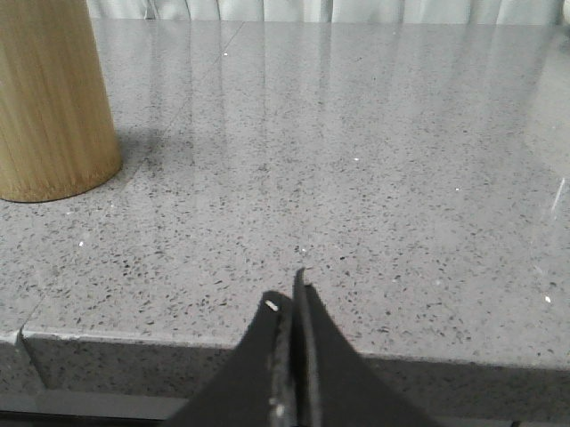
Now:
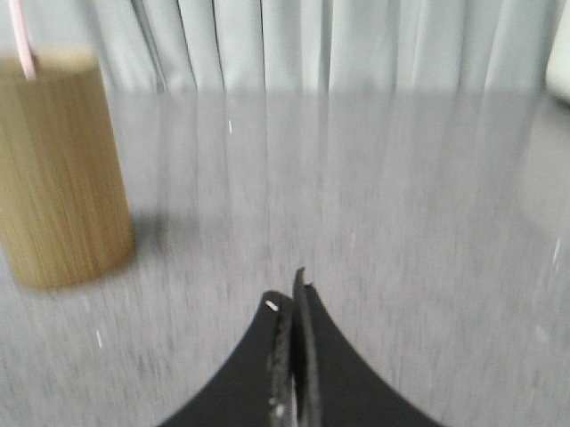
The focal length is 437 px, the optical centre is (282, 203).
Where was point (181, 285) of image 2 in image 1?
[171, 197]
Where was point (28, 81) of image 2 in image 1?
out of view
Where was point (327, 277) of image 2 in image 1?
[327, 193]
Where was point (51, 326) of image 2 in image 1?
[30, 232]
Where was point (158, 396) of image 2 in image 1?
[144, 298]
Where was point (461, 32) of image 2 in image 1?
out of view
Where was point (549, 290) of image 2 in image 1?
[562, 209]
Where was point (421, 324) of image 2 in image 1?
[426, 238]
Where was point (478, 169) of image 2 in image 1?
[489, 98]
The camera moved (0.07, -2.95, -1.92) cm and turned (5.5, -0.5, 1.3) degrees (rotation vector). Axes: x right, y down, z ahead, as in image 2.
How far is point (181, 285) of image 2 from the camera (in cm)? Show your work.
Same point in image 1: (171, 197)
Lens distortion: small
Corrected for the turn = (171, 197) rotated by (-5.5, 0.5, -1.3) degrees = (175, 241)
Parallax in y = 241 − 285 = -44 px
Pixels from centre = 241 − 203 = 38 px
Depth = (focal length × move down − pixels from centre × move ahead) / parallax = (437 × (-2.95) − 38 × (-1.92)) / (-44) = (-1289.15 − (-72.96)) / (-44) = -1216.19 / (-44) = 27.6 cm
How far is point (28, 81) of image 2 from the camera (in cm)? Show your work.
Same point in image 1: out of view, so can't triangulate
Depth by eye ≈ 23.0 cm
